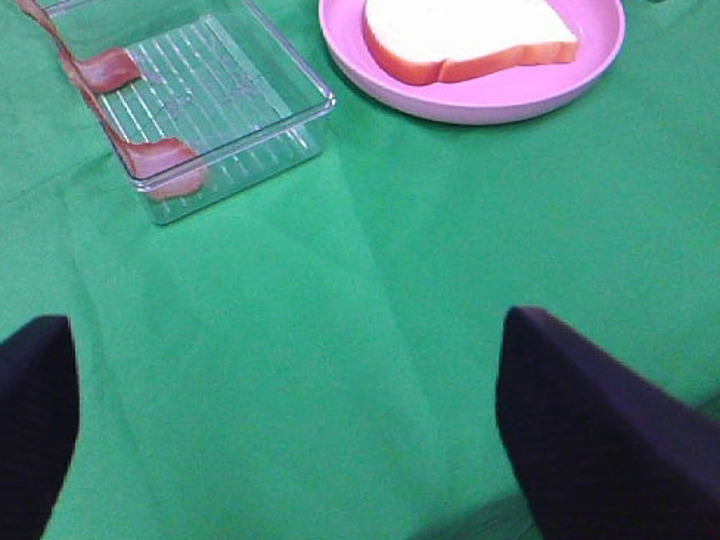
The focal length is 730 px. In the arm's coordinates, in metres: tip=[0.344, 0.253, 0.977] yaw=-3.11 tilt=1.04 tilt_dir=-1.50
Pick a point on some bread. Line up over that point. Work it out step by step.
Bread: pixel (472, 19)
Where the gripper would land: below the image
Offset right in the image ≈ 0.123 m
Offset up in the image ≈ 0.353 m
Image right, in the arm's axes = (cos(yaw), sin(yaw)) = (cos(-3.11), sin(-3.11)) = (-1.000, -0.032)
Image up, in the arm's axes = (-sin(yaw), cos(yaw)) = (0.032, -1.000)
Move = offset right × image right + offset up × image up = 0.123 × (-1.000, -0.032) + 0.353 × (0.032, -1.000) = (-0.112, -0.357) m
Target = tip + move = (0.344, 0.253) + (-0.112, -0.357) = (0.232, -0.104) m
Length of the move = √((-0.112)² + (-0.357)²) = 0.374 m
Lined up before the move (within 0.02 m)? 0.374 ≥ 0.02, so no
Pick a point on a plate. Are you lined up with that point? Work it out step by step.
Plate: pixel (521, 92)
Where the gripper would land: below the image
Offset right in the image ≈ 0.152 m
Offset up in the image ≈ 0.301 m
Image right, in the arm's axes = (cos(yaw), sin(yaw)) = (cos(-3.11), sin(-3.11)) = (-1.000, -0.032)
Image up, in the arm's axes = (-sin(yaw), cos(yaw)) = (0.032, -1.000)
Move = offset right × image right + offset up × image up = 0.152 × (-1.000, -0.032) + 0.301 × (0.032, -1.000) = (-0.142, -0.306) m
Target = tip + move = (0.344, 0.253) + (-0.142, -0.306) = (0.202, -0.053) m
Length of the move = √((-0.142)² + (-0.306)²) = 0.337 m
Lined up (within 0.02 m)? 0.337 ≥ 0.02, so no
